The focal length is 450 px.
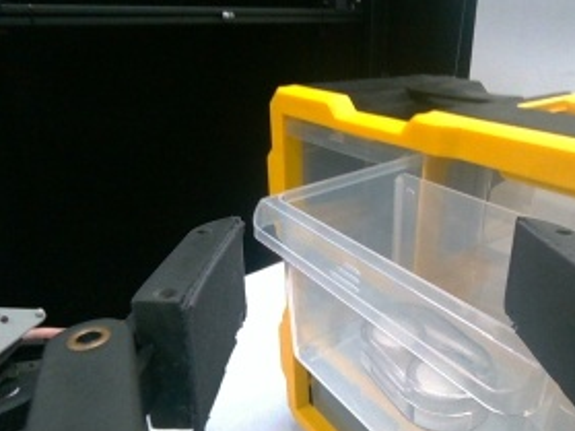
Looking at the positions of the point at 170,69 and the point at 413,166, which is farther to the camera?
the point at 170,69

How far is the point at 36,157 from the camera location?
111.5cm

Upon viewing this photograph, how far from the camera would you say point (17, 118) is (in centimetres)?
106.7

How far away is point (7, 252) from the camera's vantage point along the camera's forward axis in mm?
1151

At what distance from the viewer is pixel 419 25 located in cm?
146.2

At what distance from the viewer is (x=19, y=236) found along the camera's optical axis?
115.3cm

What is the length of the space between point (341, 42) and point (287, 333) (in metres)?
1.247

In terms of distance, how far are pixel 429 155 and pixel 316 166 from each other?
0.113 m

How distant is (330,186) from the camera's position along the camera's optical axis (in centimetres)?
19.5

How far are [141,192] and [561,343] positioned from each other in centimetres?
127.8

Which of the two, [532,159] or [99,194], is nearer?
[532,159]

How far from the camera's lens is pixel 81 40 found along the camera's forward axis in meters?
1.077

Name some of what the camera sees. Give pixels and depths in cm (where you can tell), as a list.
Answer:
- clear drawer [384,279]
- box [538,135]: 16.8 cm

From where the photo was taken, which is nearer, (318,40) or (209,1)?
(209,1)

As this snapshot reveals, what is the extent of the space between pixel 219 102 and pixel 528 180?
47.20 inches

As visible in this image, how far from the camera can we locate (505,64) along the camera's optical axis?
155.4 cm

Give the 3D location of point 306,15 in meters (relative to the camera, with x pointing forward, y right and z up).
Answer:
(1.327, 0.059, 0.587)

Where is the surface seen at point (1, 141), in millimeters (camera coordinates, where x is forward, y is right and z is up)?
(1068, -631, 164)
